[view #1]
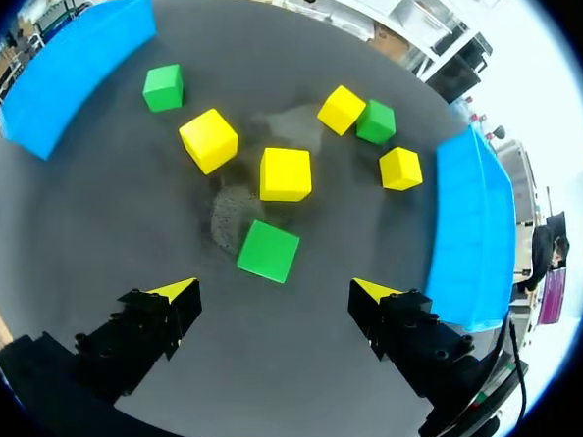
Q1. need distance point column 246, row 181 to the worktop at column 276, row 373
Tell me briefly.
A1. Best guess: 153 mm.

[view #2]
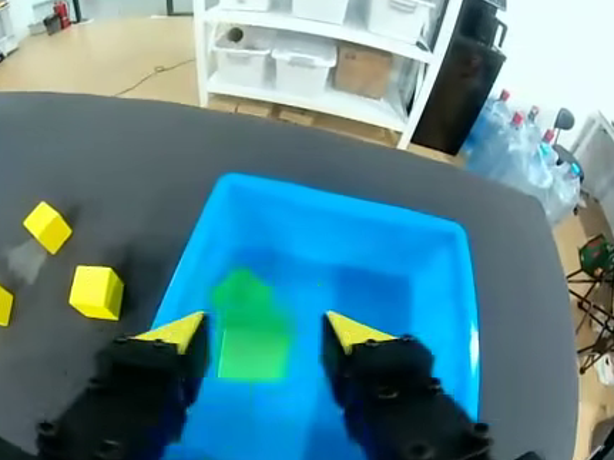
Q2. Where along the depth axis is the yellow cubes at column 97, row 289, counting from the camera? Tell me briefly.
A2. I'd estimate 165 mm.

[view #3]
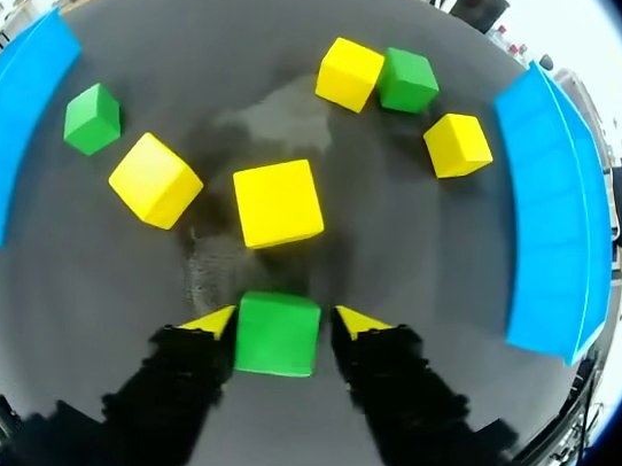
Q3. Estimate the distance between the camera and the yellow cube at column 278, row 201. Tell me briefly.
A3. Approximately 87 mm.

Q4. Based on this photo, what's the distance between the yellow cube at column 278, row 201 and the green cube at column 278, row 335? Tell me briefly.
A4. Looks like 51 mm.

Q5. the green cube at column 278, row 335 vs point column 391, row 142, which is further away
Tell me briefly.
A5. That's point column 391, row 142.

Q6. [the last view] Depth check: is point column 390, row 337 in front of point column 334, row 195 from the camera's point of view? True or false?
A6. true

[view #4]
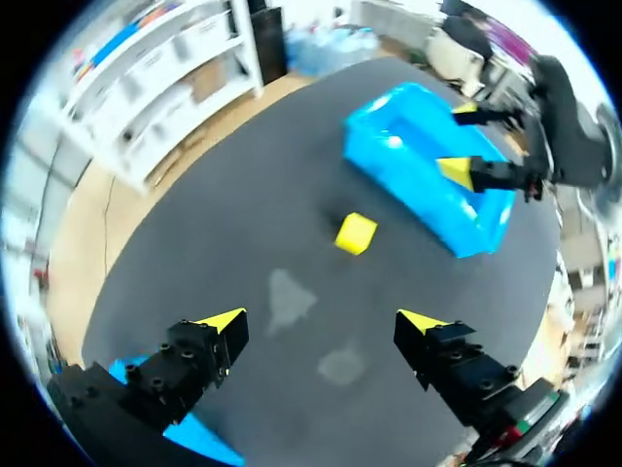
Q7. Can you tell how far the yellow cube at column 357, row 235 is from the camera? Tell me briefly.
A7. Estimated at 214 mm.

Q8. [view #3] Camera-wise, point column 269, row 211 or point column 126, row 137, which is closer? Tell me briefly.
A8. That's point column 269, row 211.

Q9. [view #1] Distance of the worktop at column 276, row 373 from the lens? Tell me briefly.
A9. 130 mm, roughly.

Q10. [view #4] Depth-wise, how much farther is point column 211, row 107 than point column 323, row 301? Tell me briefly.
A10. 791 mm more distance.

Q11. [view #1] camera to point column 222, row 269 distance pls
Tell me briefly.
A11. Estimated at 135 mm.

